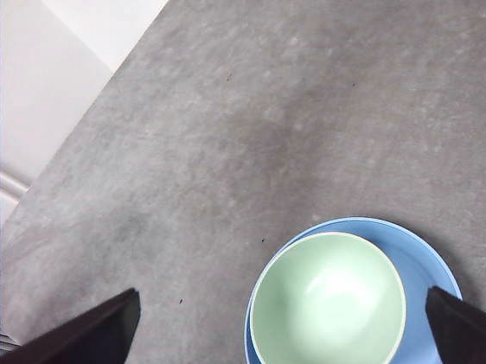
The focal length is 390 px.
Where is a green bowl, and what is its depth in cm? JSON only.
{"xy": [329, 306], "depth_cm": 37.9}
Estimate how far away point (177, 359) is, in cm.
42.3
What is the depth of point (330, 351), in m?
0.358
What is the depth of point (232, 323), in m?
0.418
